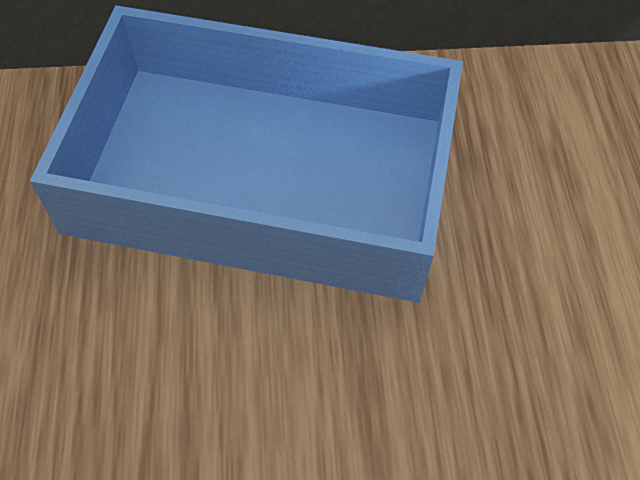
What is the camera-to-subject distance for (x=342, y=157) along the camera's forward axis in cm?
26.5

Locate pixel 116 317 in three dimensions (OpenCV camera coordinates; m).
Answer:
(-0.064, 0.024, 0.237)

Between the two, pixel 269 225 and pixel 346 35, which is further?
pixel 346 35

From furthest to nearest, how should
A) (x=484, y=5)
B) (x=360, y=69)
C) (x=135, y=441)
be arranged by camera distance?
(x=484, y=5), (x=360, y=69), (x=135, y=441)

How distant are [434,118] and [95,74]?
0.386ft

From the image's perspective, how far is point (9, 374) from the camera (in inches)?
8.93

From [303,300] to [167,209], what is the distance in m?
0.052

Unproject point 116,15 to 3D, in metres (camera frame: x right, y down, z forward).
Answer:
(-0.070, -0.077, 0.260)

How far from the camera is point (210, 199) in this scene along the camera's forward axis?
0.256 m

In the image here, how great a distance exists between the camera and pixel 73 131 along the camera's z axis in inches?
9.43

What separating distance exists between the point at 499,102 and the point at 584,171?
41 mm

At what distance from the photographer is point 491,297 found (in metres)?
0.242

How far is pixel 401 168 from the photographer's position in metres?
0.263

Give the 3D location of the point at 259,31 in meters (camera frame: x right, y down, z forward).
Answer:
(-0.021, -0.071, 0.257)

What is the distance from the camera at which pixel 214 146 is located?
26.7 centimetres

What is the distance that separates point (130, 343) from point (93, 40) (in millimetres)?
226

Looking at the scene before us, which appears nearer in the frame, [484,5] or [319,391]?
[319,391]

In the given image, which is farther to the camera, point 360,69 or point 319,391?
point 360,69

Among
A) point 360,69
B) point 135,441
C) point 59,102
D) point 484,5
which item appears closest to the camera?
point 135,441

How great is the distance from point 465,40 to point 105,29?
0.228 meters

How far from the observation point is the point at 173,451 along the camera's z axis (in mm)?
216

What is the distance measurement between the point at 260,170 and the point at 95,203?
0.194 ft

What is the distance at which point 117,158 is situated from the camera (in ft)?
0.866
